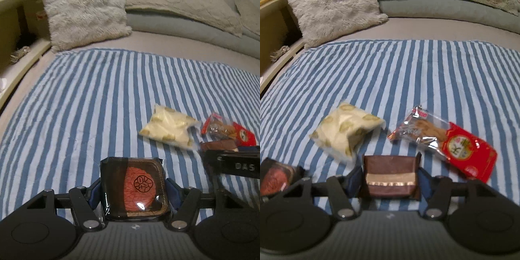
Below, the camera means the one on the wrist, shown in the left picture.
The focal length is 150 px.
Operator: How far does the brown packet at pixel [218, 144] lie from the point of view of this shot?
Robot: The photo places the brown packet at pixel [218, 144] at a depth of 20.0 centimetres.
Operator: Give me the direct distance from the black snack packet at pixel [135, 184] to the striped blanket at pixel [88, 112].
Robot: Taking depth into account, the black snack packet at pixel [135, 184] and the striped blanket at pixel [88, 112] are 17.2 centimetres apart.
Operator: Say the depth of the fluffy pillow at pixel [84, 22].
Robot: The fluffy pillow at pixel [84, 22] sits 41.6 centimetres from the camera.
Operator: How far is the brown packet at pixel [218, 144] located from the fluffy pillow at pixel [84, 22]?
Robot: The fluffy pillow at pixel [84, 22] lies at a distance from the brown packet at pixel [218, 144] of about 55.7 centimetres.
